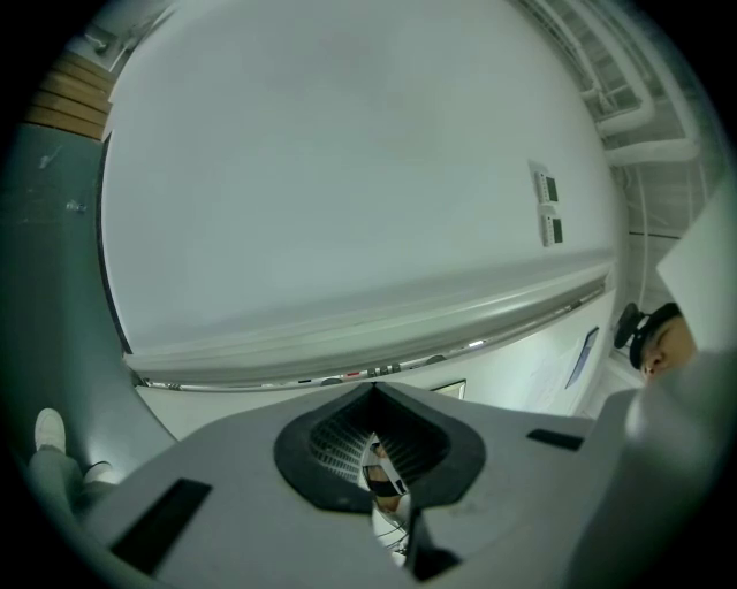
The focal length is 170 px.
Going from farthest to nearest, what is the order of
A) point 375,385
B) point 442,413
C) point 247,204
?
point 247,204 > point 375,385 > point 442,413

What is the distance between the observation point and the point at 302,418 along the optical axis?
0.062m

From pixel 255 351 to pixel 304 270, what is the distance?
0.209m

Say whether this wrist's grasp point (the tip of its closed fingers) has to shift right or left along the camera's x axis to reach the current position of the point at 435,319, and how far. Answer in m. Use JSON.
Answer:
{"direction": "right", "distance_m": 0.126}

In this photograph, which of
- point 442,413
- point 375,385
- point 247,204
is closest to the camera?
point 442,413

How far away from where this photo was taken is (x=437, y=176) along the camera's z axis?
0.929 feet

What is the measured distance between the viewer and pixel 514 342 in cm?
33.8

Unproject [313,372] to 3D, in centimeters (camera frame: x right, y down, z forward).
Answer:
(-11.6, 15.6, 33.6)

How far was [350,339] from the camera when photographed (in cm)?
33.8

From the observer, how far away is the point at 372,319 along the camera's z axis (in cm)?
33.5

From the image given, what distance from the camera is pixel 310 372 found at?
336mm

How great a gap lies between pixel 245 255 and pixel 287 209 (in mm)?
124

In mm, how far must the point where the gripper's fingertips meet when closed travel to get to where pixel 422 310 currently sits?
249

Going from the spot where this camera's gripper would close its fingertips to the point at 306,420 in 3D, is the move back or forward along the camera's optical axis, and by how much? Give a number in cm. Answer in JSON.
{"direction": "back", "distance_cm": 4.9}

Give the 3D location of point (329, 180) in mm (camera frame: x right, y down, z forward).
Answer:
(-71, -215, 275)

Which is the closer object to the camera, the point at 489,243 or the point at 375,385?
the point at 375,385

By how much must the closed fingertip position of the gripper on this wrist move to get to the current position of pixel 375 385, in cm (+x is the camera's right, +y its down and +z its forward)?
(-0.4, -0.1, -1.3)

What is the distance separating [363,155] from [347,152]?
0.031 meters

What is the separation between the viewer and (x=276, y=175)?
0.264 meters

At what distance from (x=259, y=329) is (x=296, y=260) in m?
0.173

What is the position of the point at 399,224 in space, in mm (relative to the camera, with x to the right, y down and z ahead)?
(55, -136, 304)

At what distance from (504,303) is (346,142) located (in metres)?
0.479

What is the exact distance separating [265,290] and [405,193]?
0.331 meters

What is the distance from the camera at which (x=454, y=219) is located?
0.307 meters

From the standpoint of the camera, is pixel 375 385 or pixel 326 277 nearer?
pixel 375 385

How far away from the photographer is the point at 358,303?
0.338m
